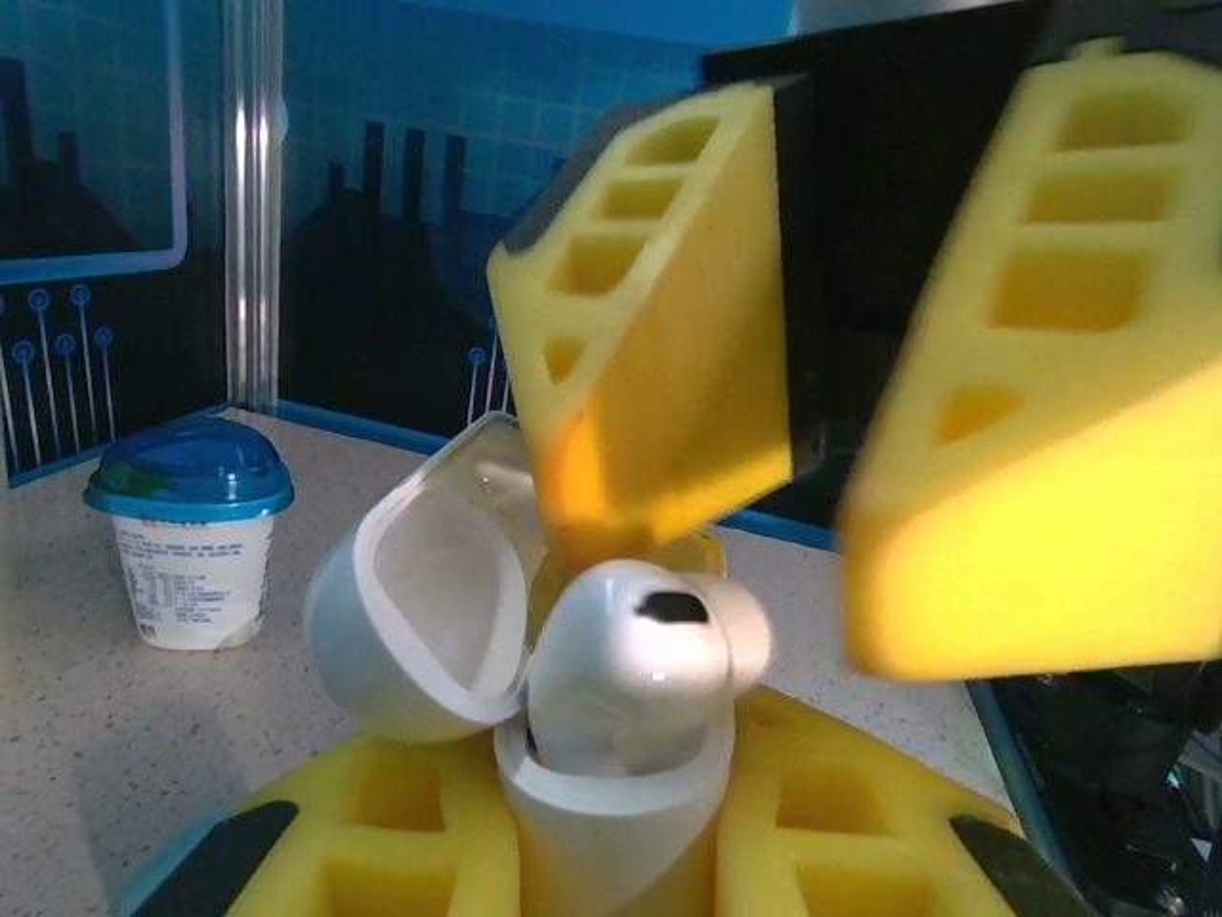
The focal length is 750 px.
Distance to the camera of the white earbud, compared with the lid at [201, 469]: closer.
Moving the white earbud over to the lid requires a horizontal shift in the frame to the left.
